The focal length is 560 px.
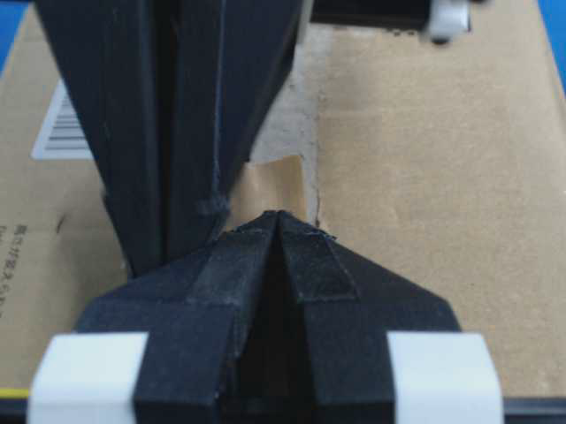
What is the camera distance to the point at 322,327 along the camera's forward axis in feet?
0.229

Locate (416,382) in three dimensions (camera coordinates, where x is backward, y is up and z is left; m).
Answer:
(-0.062, -0.019, -0.016)

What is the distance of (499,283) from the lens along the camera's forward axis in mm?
147

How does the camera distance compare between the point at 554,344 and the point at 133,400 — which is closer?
the point at 133,400

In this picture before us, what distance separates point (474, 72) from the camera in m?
0.184

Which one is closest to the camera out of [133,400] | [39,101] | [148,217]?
[133,400]

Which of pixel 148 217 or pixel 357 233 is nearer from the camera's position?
pixel 148 217

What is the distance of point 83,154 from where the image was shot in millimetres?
196

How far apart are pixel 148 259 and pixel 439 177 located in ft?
0.322

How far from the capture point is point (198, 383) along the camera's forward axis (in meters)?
0.061

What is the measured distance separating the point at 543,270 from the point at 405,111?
64mm

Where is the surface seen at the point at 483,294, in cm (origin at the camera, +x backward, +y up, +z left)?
(-14.6, -2.3, -5.4)

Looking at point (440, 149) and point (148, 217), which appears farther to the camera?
point (440, 149)

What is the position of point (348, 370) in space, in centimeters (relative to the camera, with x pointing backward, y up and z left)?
(-6.3, -1.8, -0.8)

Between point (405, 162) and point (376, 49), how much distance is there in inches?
1.93

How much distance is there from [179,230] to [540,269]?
0.101m

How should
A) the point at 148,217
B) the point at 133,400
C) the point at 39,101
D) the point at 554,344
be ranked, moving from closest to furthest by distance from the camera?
the point at 133,400 → the point at 148,217 → the point at 554,344 → the point at 39,101

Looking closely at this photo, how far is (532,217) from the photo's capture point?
155 mm

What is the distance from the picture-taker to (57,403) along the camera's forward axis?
0.061m

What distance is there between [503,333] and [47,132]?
164 mm

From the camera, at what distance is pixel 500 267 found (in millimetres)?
149

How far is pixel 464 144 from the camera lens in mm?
170
